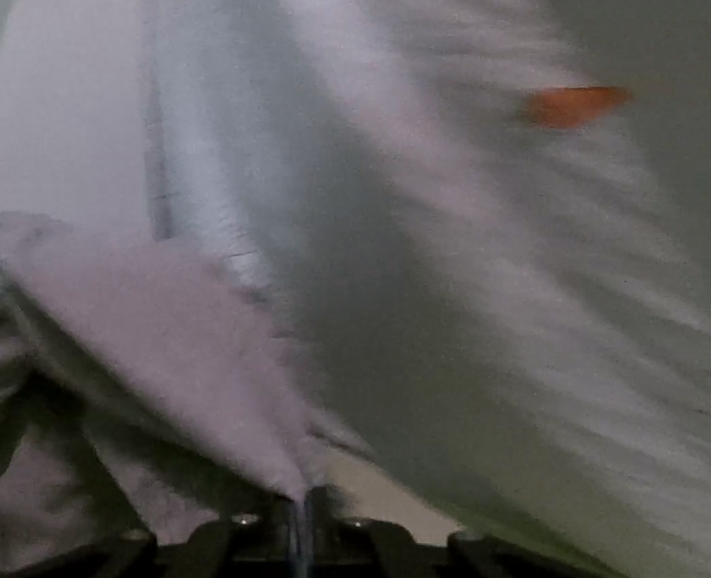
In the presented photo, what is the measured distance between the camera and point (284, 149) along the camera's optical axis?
36.7 centimetres

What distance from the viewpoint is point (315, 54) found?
318 millimetres

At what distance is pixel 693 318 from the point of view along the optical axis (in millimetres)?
229

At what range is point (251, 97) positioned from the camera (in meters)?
0.38

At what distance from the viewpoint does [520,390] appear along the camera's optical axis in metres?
0.29

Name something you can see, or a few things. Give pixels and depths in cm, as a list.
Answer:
- sheet (431,206): 29.7 cm

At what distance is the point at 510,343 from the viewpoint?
0.942 feet

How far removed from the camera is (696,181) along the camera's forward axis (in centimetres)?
21.3

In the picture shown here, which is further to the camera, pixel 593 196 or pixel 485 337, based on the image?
pixel 485 337

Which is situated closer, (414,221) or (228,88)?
(414,221)

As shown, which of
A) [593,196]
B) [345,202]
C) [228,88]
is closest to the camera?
[593,196]

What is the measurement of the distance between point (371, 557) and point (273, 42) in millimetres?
349

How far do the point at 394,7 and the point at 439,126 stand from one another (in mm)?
83

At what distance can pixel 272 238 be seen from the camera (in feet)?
1.35

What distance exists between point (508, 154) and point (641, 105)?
81 millimetres

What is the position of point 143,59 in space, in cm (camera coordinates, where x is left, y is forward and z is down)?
(22.9, 50.3, -26.9)

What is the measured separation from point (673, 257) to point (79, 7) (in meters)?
0.58

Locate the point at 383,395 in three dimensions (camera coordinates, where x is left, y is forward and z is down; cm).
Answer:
(-2.2, 38.2, 8.0)
